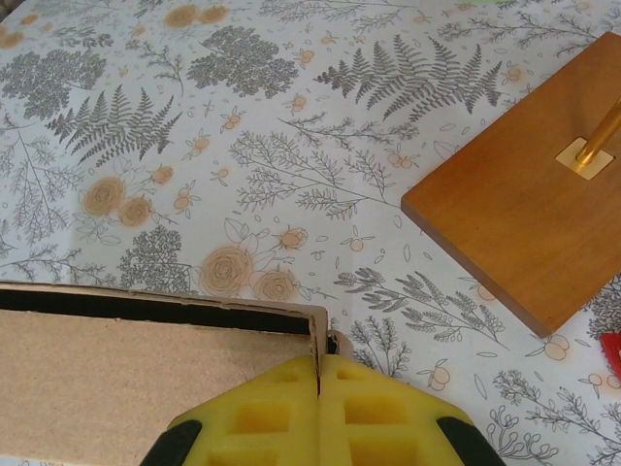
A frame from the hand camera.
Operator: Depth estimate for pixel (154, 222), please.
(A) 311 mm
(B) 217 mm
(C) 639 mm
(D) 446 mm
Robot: A
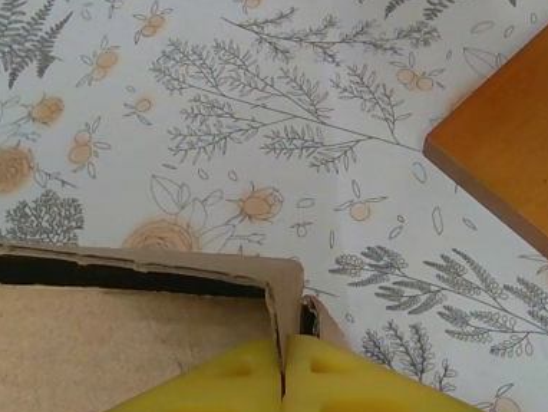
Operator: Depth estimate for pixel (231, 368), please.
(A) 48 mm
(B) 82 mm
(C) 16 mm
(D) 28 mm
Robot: B
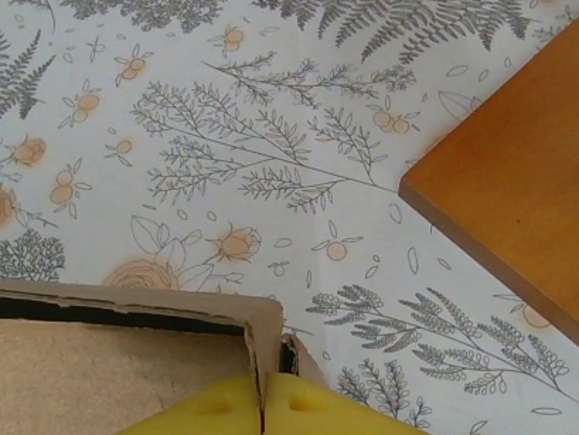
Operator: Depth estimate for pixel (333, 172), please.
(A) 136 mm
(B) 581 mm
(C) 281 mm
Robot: C
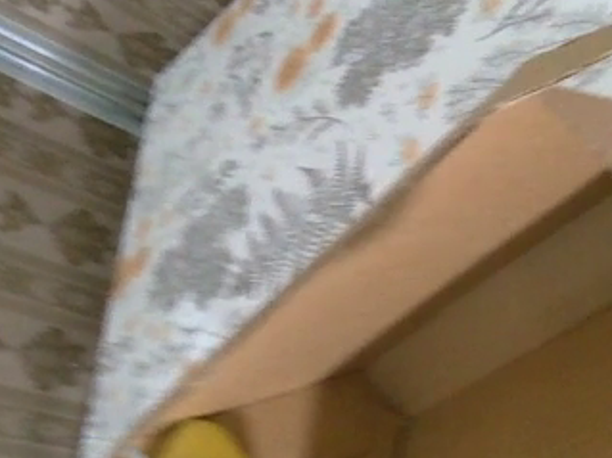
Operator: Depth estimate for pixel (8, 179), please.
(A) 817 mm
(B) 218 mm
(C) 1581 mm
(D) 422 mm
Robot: A
